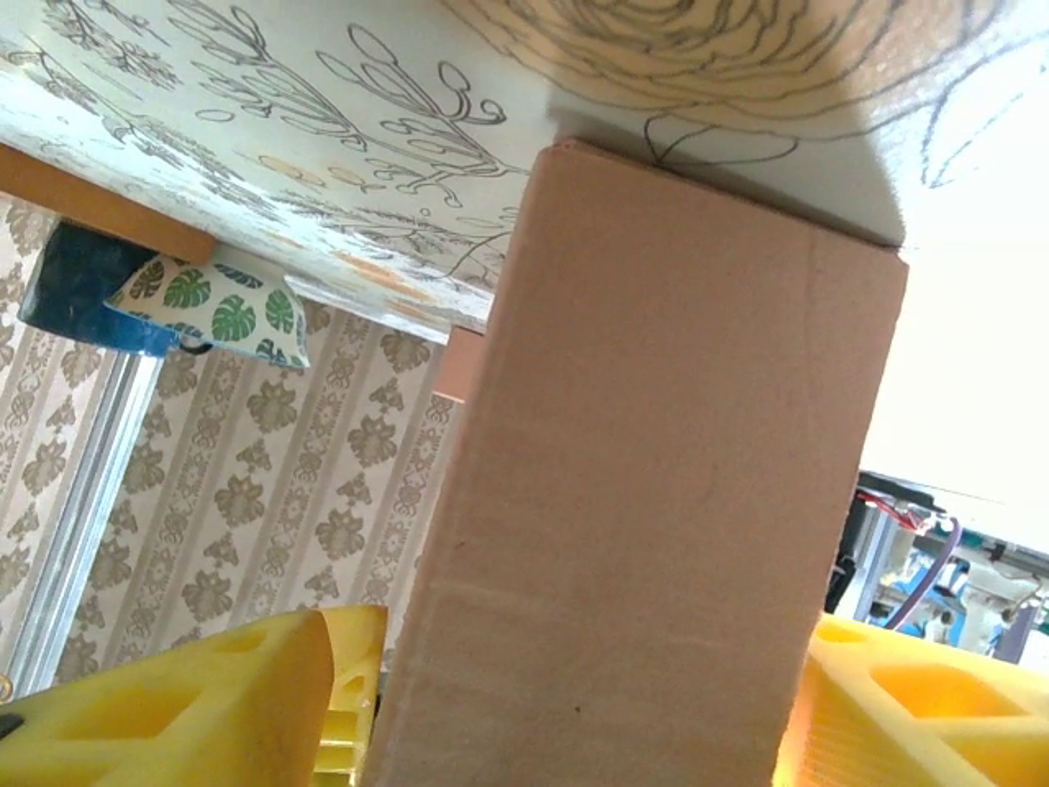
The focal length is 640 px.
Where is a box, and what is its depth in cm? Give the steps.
Pixel: (640, 494)
Endpoints: (453, 460), (828, 566)
Span in pixels = sqrt((828 - 453)^2 + (566 - 460)^2) = 390 px
True span: about 4.2 cm
Depth = focal length * true span / span in pixels = 640 * 4.2 / 390 = 6.9 cm
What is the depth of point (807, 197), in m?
0.06
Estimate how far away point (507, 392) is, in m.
0.07
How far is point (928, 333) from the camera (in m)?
0.09
